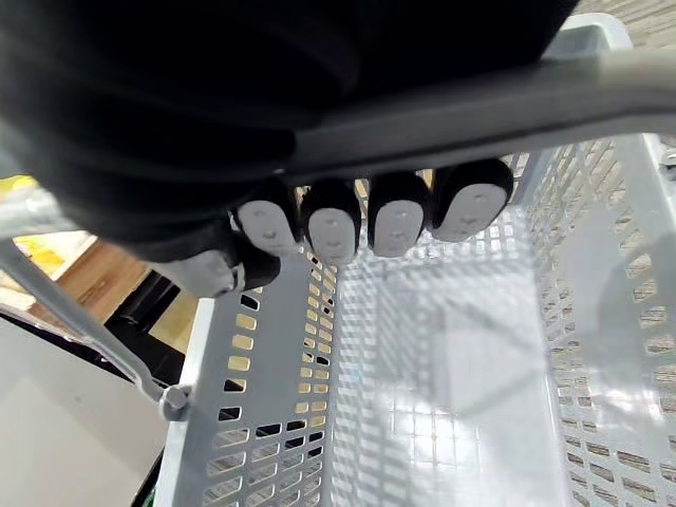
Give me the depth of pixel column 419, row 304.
~0.344 m
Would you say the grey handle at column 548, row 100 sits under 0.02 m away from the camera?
no
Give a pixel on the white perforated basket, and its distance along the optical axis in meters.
column 265, row 423, 0.227 m
